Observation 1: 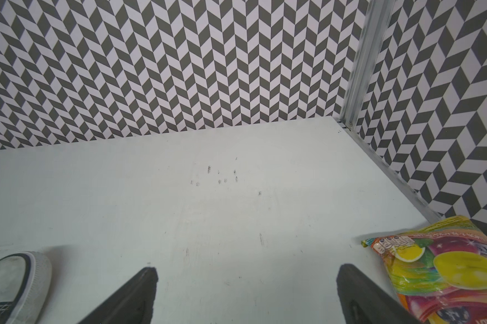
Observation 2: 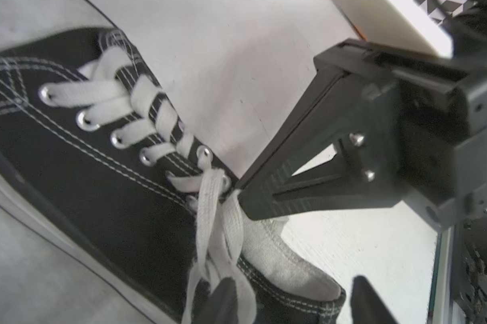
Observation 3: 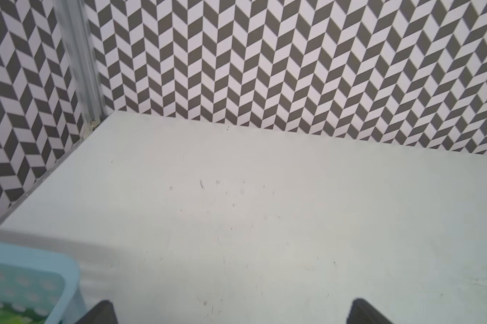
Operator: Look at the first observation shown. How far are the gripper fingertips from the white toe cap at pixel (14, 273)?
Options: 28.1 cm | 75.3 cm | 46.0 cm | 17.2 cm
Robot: 28.1 cm
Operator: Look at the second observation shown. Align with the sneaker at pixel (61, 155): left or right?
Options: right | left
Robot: left
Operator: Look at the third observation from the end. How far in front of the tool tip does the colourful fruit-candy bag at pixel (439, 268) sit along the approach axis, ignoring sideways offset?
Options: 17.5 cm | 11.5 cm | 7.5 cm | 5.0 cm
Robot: 5.0 cm
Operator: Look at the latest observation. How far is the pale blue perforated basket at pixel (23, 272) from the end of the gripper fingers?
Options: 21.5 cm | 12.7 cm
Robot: 12.7 cm
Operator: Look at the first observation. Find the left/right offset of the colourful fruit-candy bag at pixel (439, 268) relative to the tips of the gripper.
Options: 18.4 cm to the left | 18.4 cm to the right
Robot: 18.4 cm to the right
